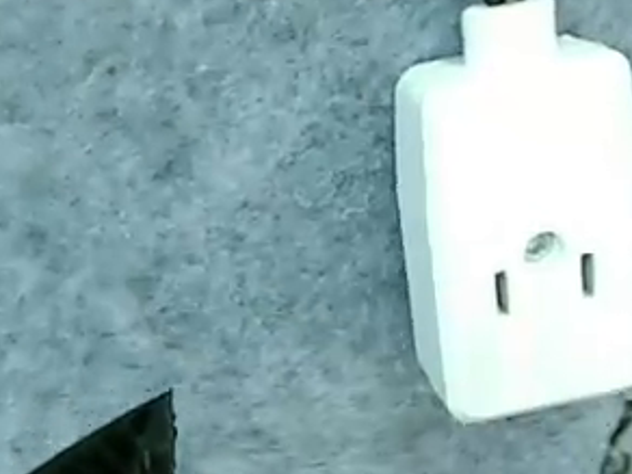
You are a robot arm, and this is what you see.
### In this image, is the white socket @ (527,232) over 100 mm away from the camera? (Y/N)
Y

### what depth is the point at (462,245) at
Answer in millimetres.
about 134 mm

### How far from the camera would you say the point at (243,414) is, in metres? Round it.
about 0.16 m

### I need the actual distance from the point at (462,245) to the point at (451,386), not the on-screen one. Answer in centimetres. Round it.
about 2 cm

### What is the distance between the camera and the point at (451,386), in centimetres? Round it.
about 14 cm

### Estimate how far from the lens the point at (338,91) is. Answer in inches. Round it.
about 5 in

